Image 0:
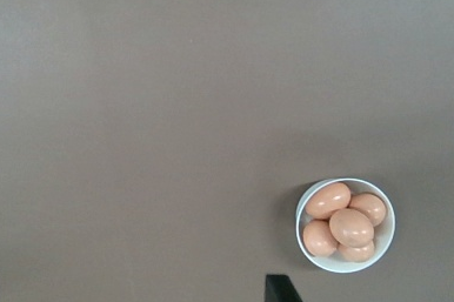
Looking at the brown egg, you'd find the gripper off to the left in this shot.
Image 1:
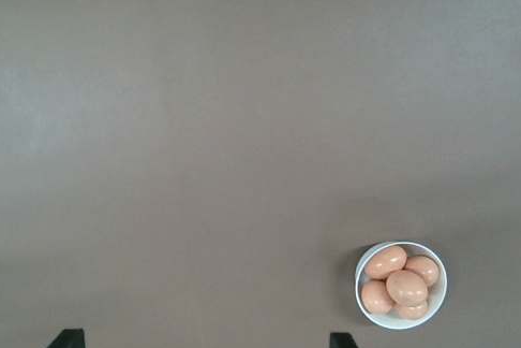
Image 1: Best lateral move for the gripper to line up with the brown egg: right.
